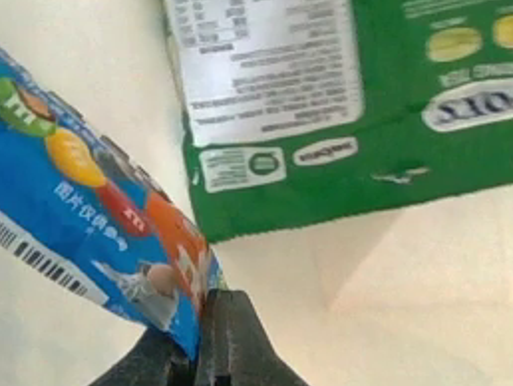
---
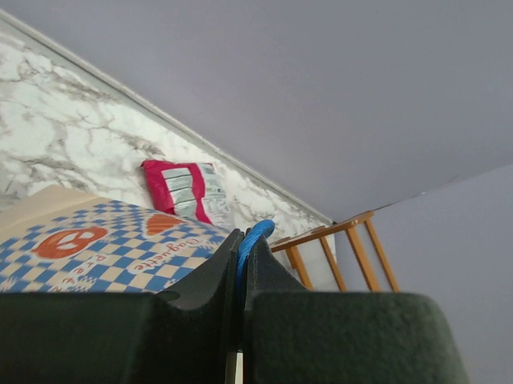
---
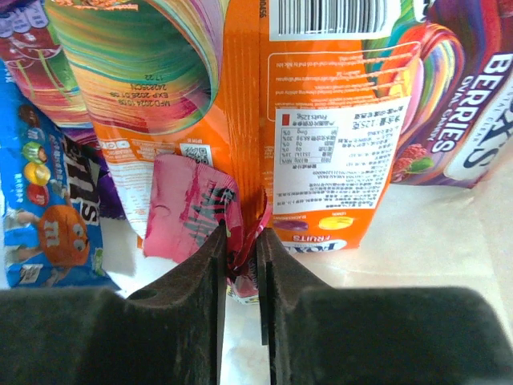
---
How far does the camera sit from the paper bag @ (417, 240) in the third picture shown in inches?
8.0in.
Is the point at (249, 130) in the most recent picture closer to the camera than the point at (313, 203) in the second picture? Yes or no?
Yes.
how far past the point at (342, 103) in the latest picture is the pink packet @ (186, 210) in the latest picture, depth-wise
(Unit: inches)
1.3in.
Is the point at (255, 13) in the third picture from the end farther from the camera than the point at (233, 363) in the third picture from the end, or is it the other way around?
The point at (255, 13) in the third picture from the end.
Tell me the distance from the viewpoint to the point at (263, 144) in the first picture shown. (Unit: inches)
10.4in.
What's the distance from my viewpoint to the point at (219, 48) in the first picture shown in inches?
9.9in.
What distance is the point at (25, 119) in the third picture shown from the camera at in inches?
5.5in.
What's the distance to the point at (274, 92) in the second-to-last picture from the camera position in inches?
27.2in.
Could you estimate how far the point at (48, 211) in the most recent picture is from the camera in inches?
5.4in.
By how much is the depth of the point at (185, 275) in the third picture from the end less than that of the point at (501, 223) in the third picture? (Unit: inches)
3.2in.
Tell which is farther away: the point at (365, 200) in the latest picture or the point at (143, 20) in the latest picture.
The point at (365, 200) in the latest picture.
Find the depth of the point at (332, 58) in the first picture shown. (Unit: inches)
9.9in.
